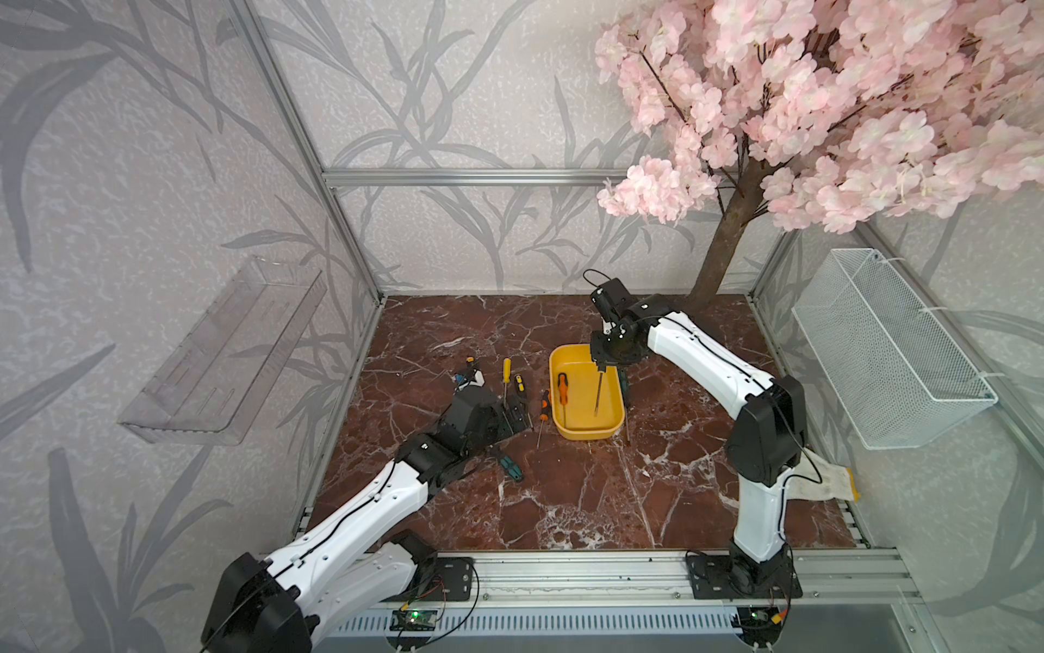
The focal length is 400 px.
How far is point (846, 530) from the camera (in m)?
0.810
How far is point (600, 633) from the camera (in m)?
0.706
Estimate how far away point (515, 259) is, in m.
1.182
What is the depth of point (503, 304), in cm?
121.6
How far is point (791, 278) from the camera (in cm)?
111.5
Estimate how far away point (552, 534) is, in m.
0.801
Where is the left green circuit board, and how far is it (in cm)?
(416, 621), 71.3 cm
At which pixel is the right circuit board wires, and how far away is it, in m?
(760, 626), 0.730 m
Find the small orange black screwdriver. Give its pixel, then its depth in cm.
(546, 396), 98.5 cm
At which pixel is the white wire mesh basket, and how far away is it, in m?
(890, 358), 0.643 m
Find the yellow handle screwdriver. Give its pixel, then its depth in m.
(507, 365), 1.047 m
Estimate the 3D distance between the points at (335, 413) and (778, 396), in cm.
99.7
